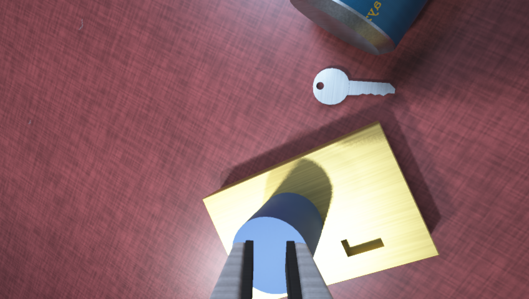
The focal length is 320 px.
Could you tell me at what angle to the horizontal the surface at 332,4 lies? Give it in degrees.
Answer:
44
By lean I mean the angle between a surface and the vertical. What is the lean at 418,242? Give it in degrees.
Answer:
90
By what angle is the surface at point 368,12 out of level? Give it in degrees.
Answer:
29
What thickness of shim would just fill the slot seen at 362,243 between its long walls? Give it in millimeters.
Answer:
9
